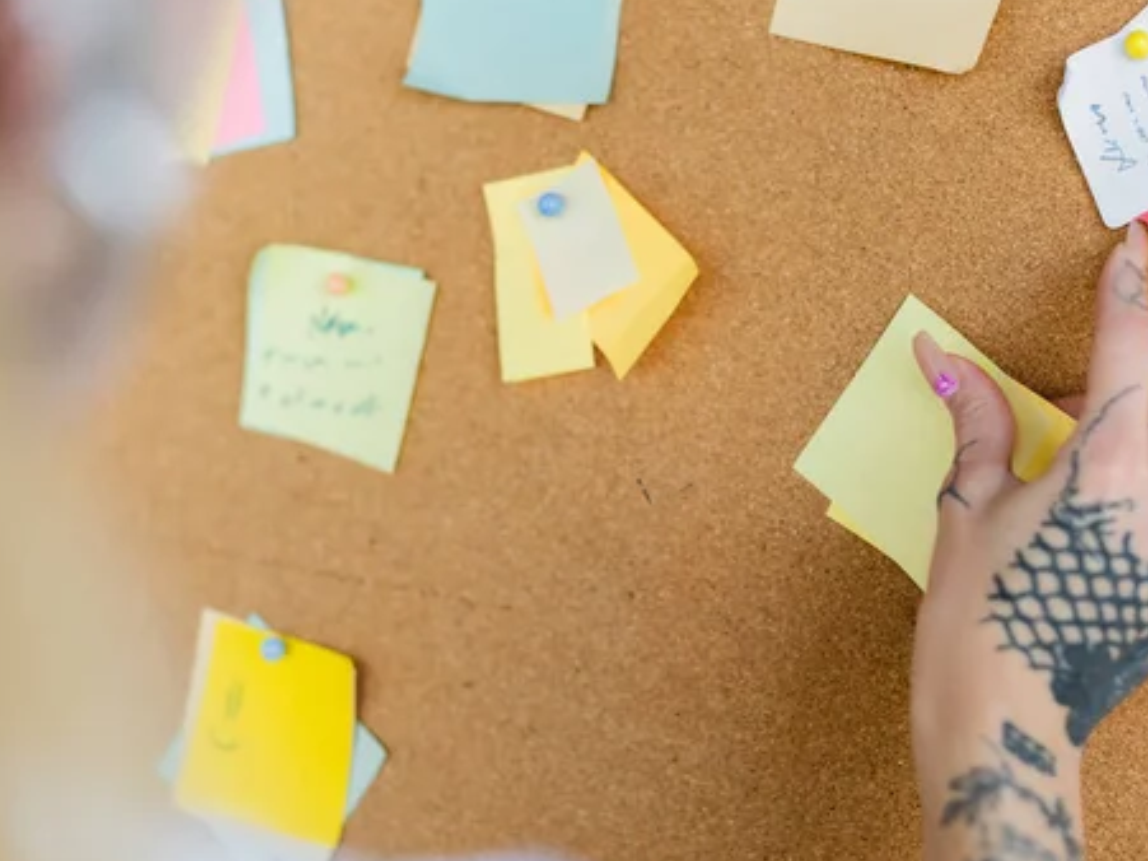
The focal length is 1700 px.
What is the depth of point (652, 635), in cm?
61.4
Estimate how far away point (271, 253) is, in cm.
63.6
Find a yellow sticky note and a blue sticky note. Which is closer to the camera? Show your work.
Yellow sticky note: pixel (912, 441), depth ≈ 58.2 cm
Blue sticky note: pixel (357, 768), depth ≈ 64.6 cm
Compare the depths: 58.2 < 64.6
Closer: yellow sticky note
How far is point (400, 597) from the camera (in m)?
0.64
